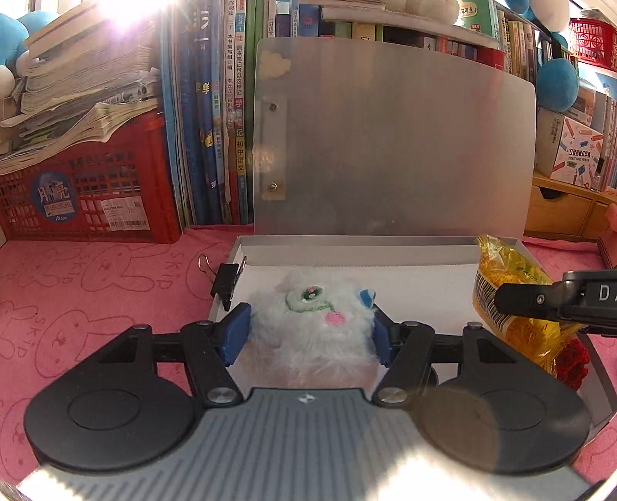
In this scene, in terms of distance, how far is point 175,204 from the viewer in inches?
11.45

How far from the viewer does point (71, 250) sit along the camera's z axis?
0.275m

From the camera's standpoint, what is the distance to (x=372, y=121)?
254 mm

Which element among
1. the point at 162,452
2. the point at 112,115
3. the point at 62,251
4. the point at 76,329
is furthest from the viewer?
the point at 62,251

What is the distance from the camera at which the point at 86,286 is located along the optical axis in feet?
0.752

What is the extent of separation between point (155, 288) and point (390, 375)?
0.235 m

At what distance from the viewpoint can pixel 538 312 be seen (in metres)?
0.099

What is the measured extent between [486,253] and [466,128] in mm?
155

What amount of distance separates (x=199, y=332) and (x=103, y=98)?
0.233 metres

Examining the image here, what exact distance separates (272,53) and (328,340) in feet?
0.809

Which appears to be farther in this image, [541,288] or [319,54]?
[319,54]

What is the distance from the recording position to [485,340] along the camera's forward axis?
0.261 ft

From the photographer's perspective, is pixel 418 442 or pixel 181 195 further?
pixel 181 195

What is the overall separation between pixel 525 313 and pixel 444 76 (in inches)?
9.41

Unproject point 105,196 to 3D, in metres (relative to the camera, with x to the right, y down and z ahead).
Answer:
(-0.231, -0.052, 0.267)

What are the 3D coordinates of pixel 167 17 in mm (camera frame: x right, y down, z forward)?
(-131, -209, 183)

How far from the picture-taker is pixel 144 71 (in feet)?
0.642

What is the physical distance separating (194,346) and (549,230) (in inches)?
18.41

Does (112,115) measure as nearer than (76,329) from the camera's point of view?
Yes

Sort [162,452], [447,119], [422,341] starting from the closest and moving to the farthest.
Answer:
[162,452] < [422,341] < [447,119]

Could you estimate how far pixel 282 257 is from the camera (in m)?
0.260

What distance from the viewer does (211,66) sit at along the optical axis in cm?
22.2

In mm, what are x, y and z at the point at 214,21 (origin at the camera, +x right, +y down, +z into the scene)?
(-85, -202, 196)
